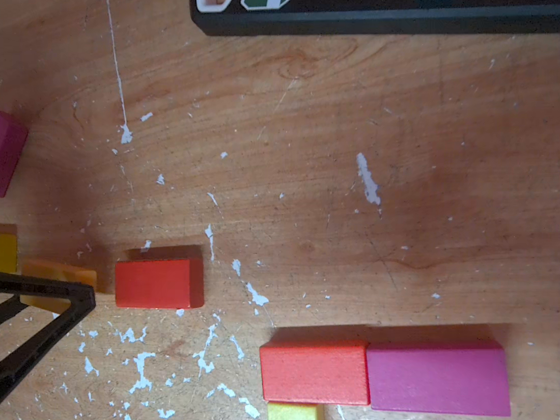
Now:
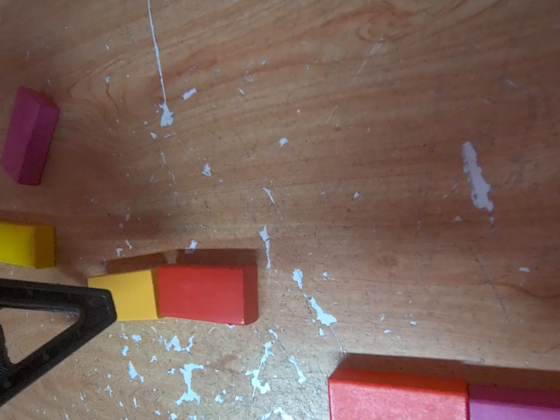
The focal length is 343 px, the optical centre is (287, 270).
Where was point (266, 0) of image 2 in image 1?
[209, 45]
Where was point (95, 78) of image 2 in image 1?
[64, 103]
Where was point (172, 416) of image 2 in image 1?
[125, 405]
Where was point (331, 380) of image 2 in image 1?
[263, 348]
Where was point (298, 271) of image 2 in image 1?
[236, 261]
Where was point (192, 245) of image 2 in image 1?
[147, 244]
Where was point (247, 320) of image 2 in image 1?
[194, 305]
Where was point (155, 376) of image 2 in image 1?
[110, 368]
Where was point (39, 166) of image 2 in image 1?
[6, 180]
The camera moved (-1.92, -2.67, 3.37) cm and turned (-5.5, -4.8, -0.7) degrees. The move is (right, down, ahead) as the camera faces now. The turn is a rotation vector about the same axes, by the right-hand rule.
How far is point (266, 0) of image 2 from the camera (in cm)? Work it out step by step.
Match in image 1: (209, 45)
Lens distortion: small, but non-square pixels can throw off triangulation
Estimated depth ≈ 17.6 cm
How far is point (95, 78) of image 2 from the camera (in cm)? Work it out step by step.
Match in image 1: (64, 103)
Lens distortion: small, but non-square pixels can throw off triangulation
Estimated depth ≈ 23.7 cm
